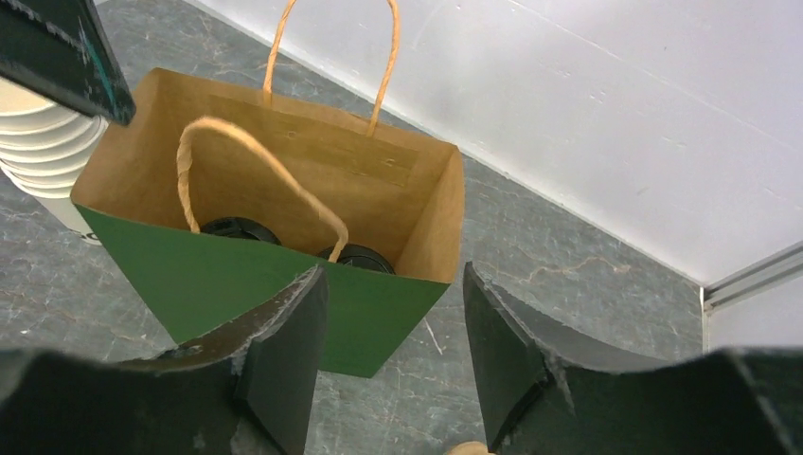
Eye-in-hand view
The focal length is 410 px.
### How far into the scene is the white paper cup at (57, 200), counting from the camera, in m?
0.377 m.

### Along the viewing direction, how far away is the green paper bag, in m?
0.346 m.

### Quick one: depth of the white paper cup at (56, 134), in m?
0.321 m.

